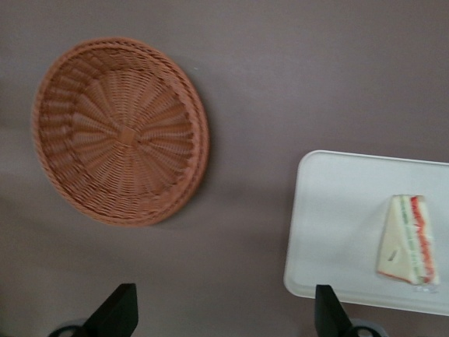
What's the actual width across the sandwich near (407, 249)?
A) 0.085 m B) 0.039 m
A

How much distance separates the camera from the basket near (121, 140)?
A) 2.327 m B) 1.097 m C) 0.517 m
C

